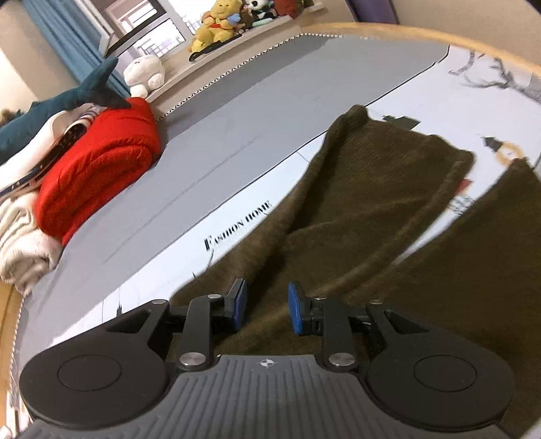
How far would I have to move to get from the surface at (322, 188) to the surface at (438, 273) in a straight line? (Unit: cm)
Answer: 18.5 cm
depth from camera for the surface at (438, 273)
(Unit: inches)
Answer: 8.1 in
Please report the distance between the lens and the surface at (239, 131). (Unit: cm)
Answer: 58.4 cm
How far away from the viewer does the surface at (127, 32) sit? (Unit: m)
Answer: 1.323 m
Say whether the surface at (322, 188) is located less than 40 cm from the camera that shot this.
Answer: yes
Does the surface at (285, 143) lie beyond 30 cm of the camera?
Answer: yes
